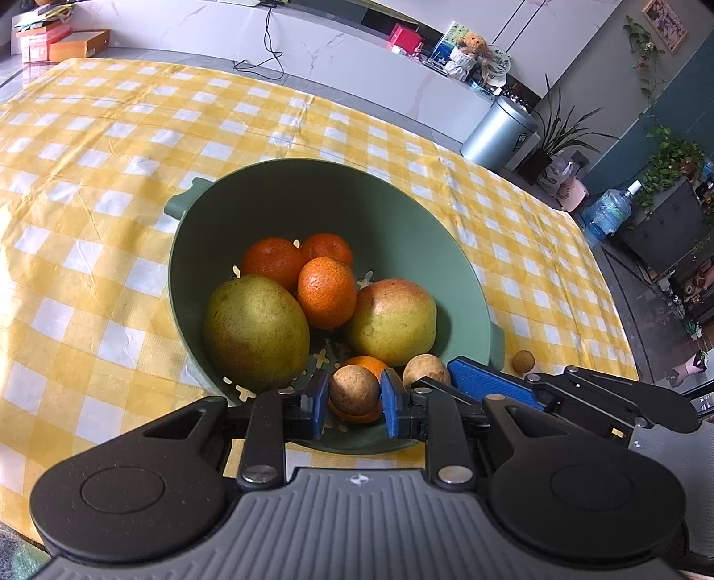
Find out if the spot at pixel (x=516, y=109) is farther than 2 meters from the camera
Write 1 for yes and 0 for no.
0

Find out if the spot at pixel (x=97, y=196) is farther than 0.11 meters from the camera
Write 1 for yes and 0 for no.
1

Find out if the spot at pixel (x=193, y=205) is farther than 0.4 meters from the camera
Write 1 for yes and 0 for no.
0

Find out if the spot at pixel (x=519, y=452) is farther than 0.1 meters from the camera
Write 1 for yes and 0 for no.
0

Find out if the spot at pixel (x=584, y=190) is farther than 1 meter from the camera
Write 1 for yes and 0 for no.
1

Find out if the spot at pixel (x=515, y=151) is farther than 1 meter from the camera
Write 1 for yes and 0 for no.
1

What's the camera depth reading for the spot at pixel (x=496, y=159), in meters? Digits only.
1.48

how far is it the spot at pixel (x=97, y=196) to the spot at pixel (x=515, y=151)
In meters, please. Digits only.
1.72

